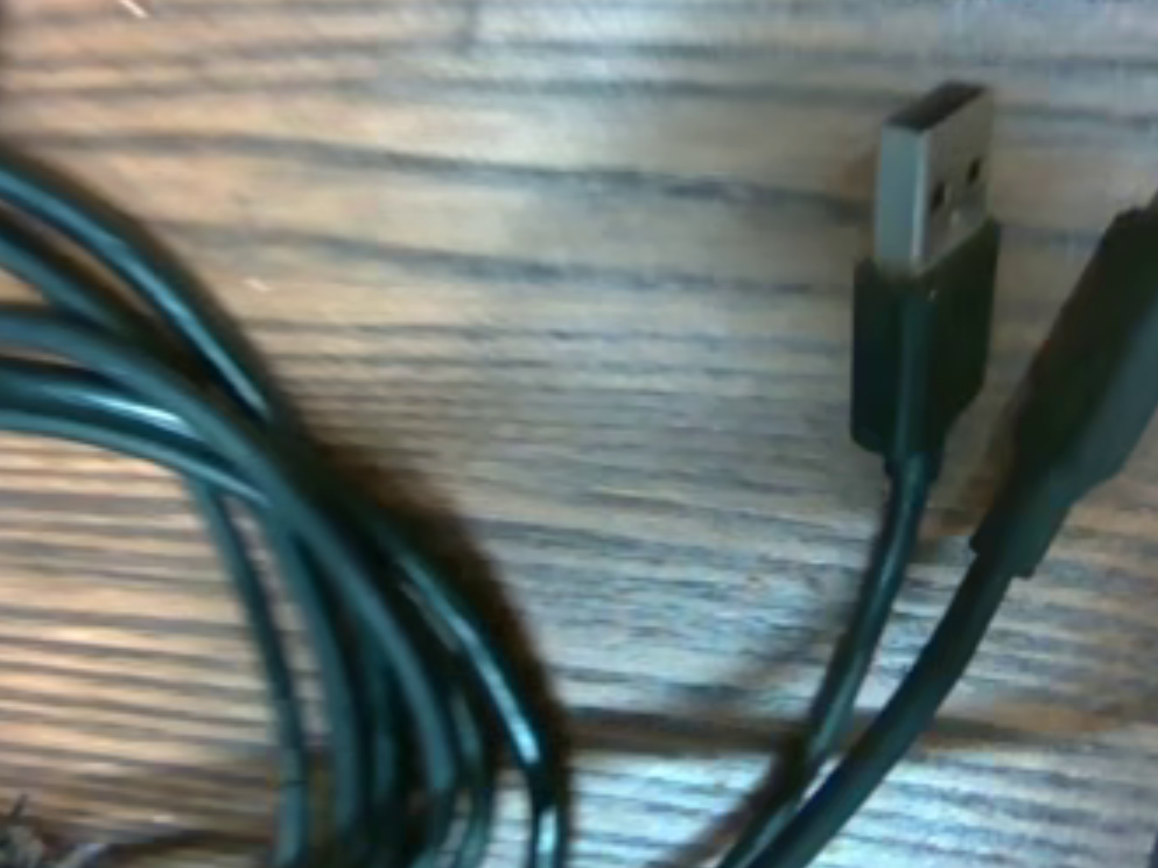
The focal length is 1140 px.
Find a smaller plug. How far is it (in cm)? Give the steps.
Location: (925, 288)
Endpoints: (905, 465), (947, 86)
Size in the image = sqrt((947 - 905)^2 + (465 - 86)^2) = 381 px
True size ≈ 3.4 cm
Depth = focal length * true size / size in the image = 1140 * 3.4 / 381 = 10.2 cm
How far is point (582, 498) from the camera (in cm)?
12.4
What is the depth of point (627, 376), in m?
0.12
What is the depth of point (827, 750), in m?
0.12
